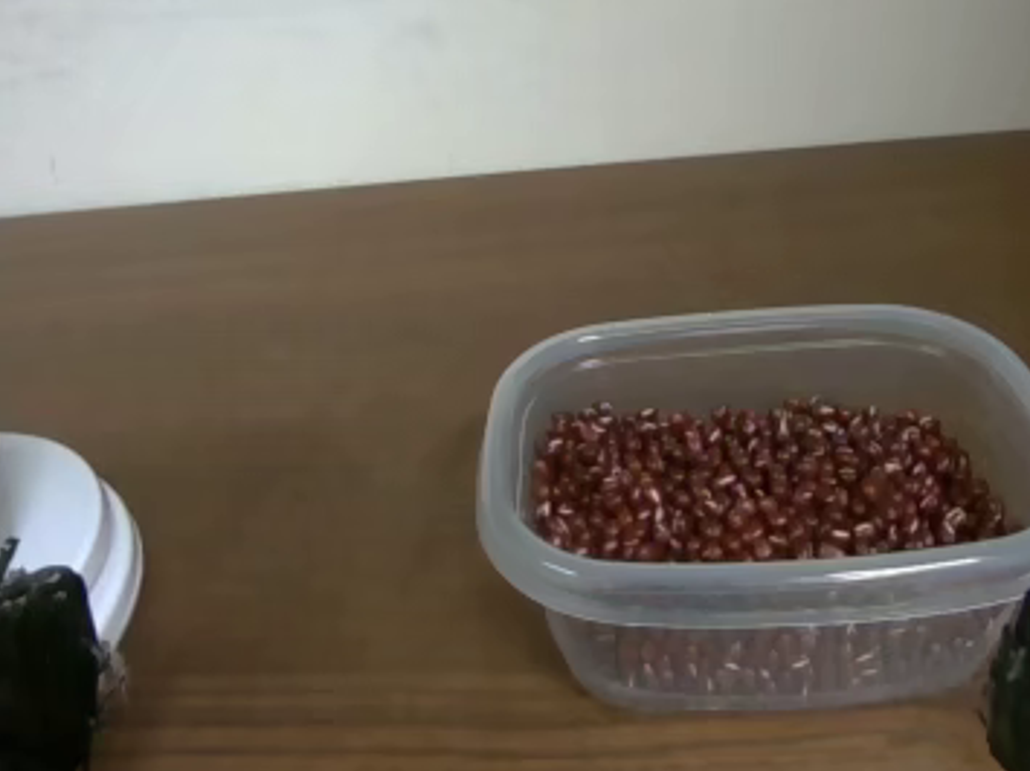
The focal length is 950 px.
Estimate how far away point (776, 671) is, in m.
0.25
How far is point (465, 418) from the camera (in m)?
0.40
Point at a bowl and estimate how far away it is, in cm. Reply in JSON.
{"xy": [796, 633], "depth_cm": 23.5}
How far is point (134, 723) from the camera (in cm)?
28.7
